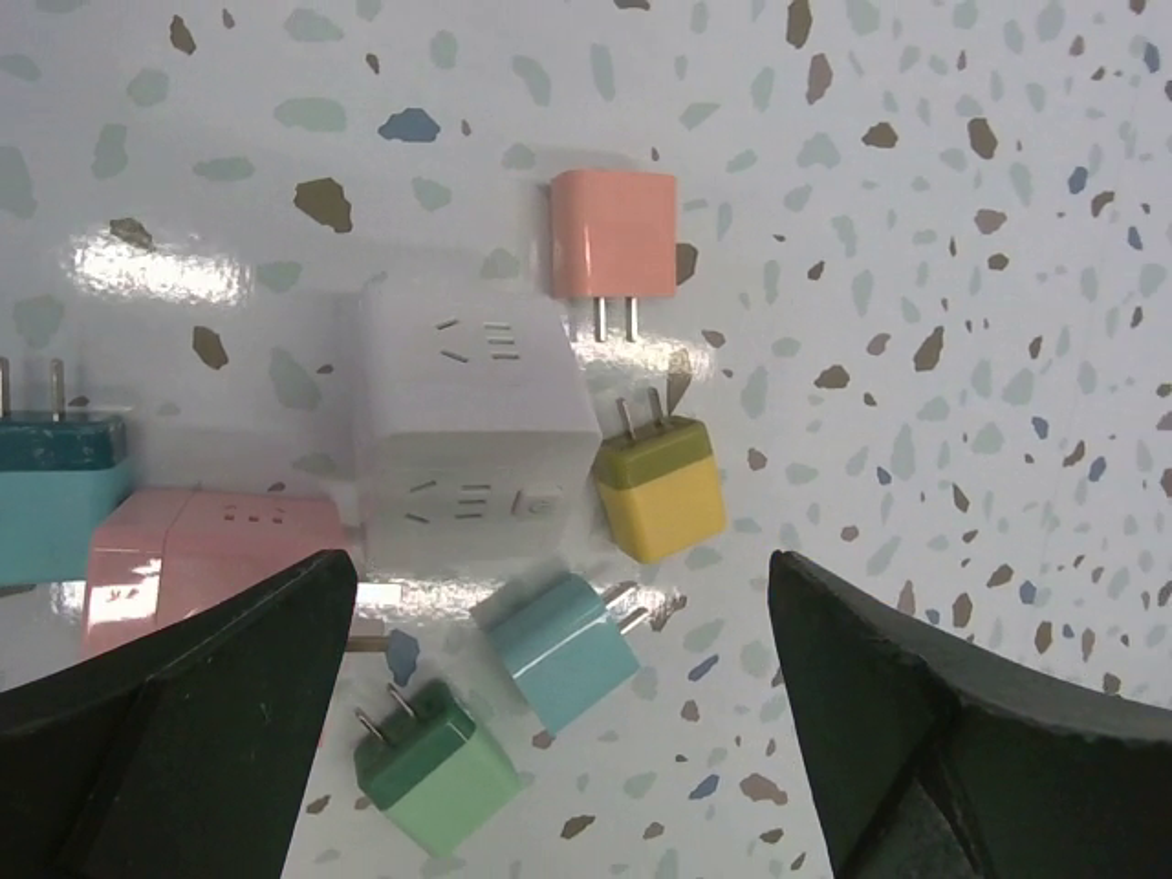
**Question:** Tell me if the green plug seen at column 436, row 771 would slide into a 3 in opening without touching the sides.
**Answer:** yes

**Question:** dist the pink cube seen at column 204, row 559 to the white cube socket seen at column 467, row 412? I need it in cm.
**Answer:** 7.6 cm

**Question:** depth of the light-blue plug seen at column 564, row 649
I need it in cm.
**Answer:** 25.5 cm

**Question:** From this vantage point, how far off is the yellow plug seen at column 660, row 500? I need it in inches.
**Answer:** 10.2 in

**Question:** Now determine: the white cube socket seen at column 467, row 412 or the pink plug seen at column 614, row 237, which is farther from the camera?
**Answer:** the pink plug

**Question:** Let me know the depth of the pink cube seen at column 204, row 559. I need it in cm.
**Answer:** 17.9 cm

